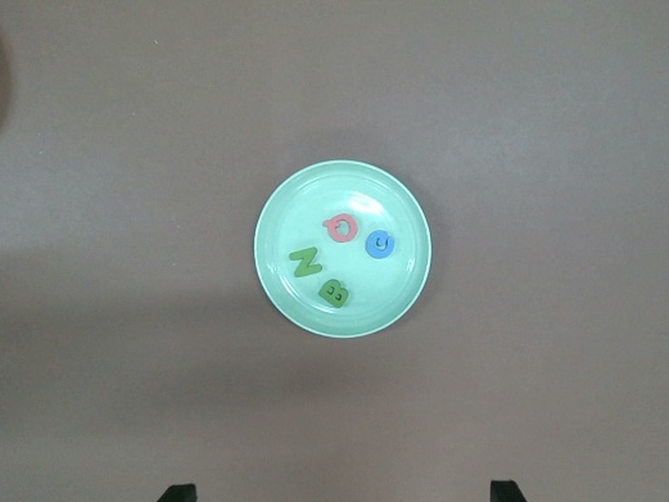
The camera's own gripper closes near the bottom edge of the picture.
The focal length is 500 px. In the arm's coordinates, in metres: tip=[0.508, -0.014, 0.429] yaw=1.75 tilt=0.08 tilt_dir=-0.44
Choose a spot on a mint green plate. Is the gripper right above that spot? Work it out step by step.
Mint green plate: at (297, 212)
Going straight down, the gripper lands at: (379, 297)
Error right in the picture ~ -0.093 m
Error up in the picture ~ 0.098 m
Picture right, in the arm's axes = (cos(yaw), sin(yaw)) = (cos(1.75), sin(1.75)) = (-0.178, 0.984)
Picture up, in the arm's axes = (-sin(yaw), cos(yaw)) = (-0.984, -0.178)
Move = error right * picture right + error up * picture up = -0.093 * (-0.178, 0.984) + 0.098 * (-0.984, -0.178) = (-0.080, -0.109) m
New position = tip + move = (0.508, -0.014) + (-0.080, -0.109) = (0.428, -0.123) m
Length of the move = sqrt((-0.080)**2 + (-0.109)**2) = 0.135 m
Lined up (within 0.02 m)? 0.135 >= 0.02, so no
